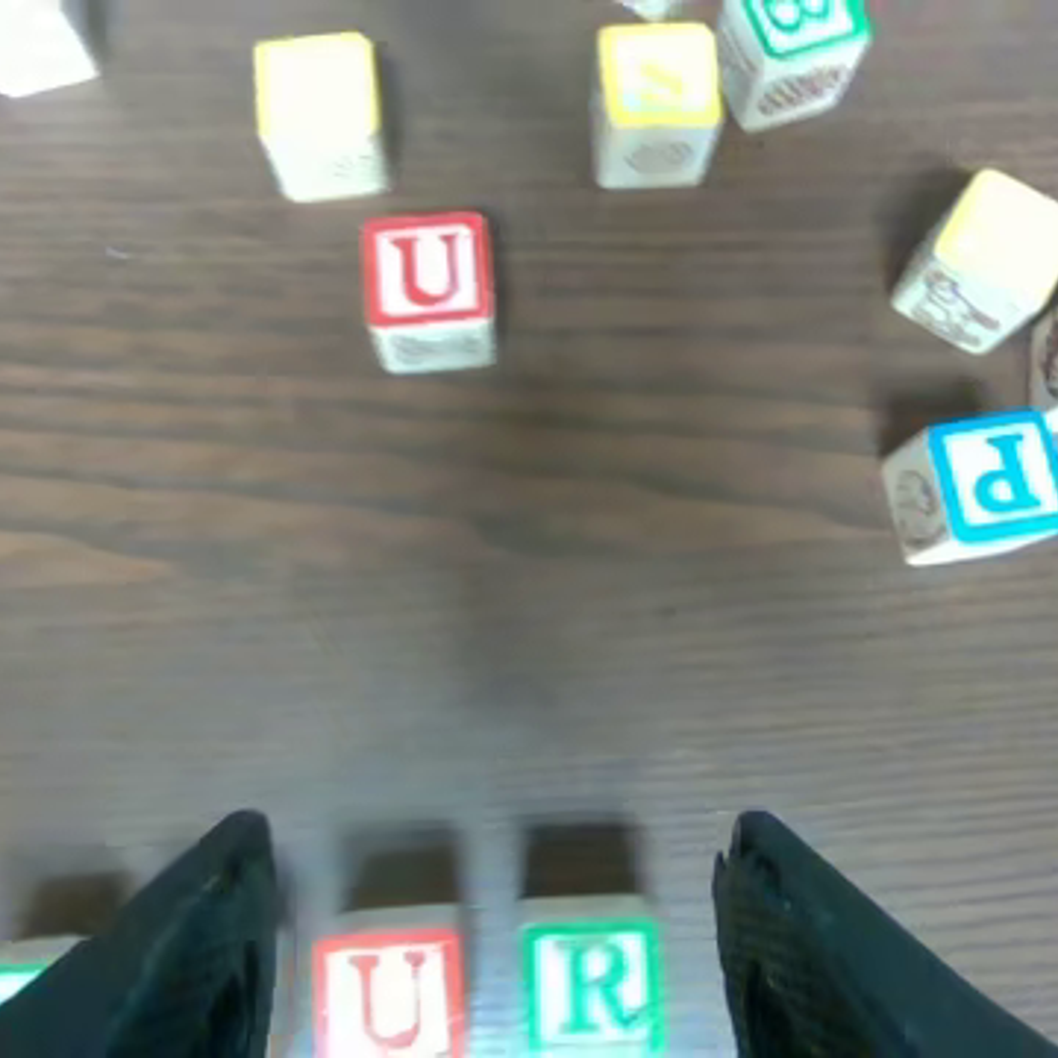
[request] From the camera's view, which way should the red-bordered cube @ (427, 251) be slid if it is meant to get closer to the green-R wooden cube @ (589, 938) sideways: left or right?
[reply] right
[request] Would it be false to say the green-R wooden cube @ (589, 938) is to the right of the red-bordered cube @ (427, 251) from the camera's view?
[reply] no
